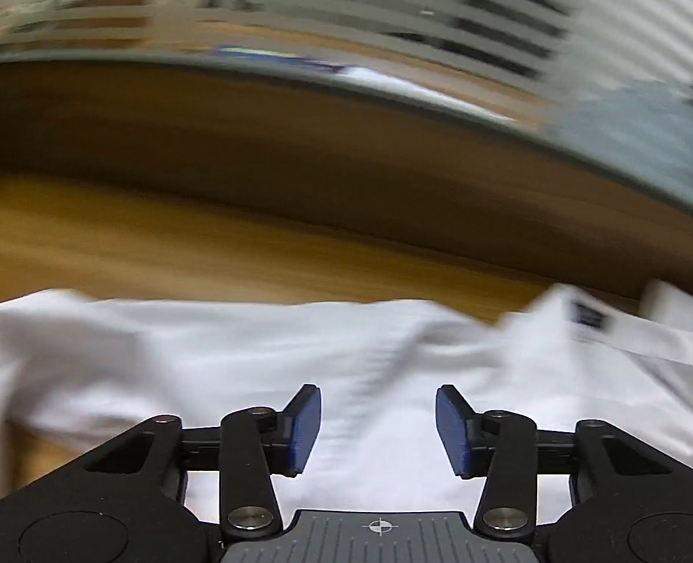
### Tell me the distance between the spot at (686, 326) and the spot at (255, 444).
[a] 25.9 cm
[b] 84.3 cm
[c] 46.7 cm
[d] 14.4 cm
[c]

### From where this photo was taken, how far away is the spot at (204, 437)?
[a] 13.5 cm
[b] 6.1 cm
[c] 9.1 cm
[c]

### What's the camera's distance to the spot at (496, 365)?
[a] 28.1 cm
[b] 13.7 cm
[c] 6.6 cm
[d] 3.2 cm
[a]

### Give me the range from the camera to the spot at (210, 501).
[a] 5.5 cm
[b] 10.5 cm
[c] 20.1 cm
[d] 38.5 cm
[c]

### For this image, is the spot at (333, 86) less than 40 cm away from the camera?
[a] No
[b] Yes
[b]

